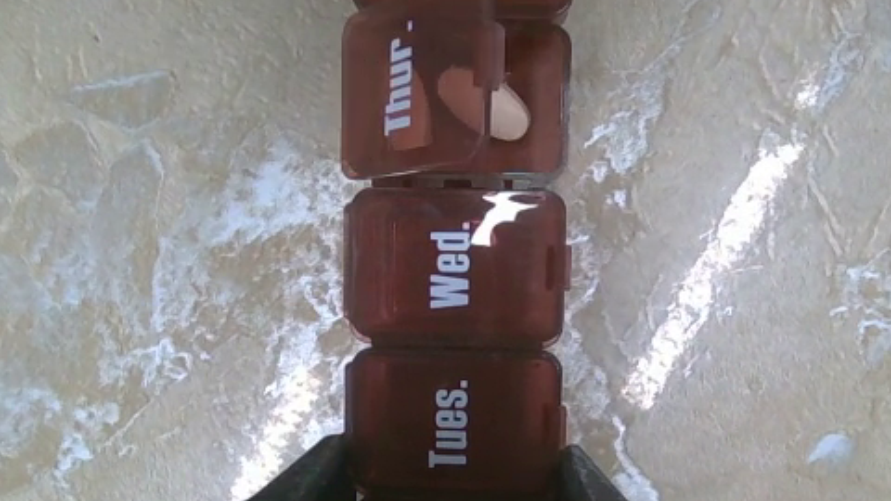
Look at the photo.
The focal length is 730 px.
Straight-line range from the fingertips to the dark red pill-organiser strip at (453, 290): 3.9 cm.
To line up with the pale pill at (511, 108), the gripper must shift right.
